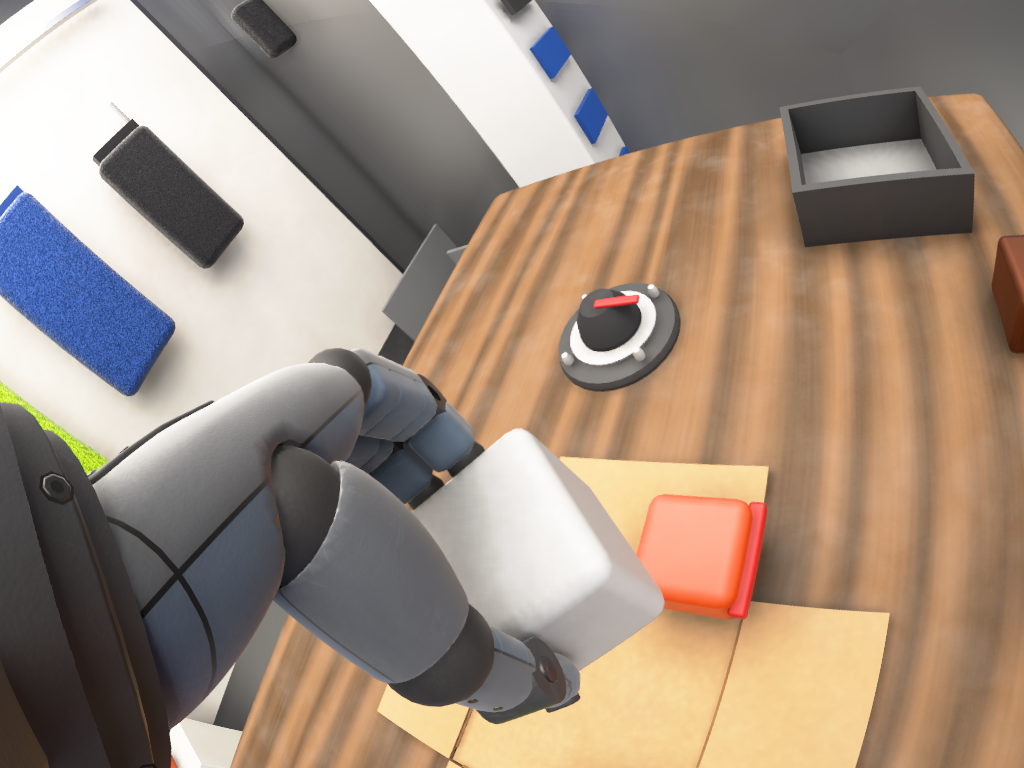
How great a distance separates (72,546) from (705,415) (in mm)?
326

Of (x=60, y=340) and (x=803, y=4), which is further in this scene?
(x=60, y=340)

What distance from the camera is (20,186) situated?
77.6 centimetres

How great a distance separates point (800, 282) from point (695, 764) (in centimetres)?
32.6

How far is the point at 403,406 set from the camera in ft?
0.424

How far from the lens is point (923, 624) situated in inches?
6.25

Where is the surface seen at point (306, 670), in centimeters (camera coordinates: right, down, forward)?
(-19.2, 26.7, 37.2)

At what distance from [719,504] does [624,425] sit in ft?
0.435

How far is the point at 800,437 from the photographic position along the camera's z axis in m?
0.259

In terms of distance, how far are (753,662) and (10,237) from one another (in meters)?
1.531

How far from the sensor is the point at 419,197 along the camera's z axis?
1.859 meters

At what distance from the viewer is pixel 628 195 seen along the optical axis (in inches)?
20.05

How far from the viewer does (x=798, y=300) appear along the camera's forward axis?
1.018 ft

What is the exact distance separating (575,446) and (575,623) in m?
0.250

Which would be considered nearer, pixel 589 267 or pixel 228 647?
pixel 228 647

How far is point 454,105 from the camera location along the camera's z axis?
1.418 metres

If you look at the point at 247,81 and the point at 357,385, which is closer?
the point at 357,385

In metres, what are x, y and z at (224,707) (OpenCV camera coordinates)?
(-1.012, 1.139, 1.237)

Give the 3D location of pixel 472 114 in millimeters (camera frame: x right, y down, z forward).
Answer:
(-99, -673, 1086)

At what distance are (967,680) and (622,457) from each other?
26.2cm

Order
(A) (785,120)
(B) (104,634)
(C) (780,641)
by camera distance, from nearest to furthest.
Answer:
(B) (104,634) → (C) (780,641) → (A) (785,120)

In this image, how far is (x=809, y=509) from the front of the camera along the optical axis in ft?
0.763

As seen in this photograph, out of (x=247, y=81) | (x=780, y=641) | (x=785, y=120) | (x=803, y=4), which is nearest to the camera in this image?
(x=780, y=641)
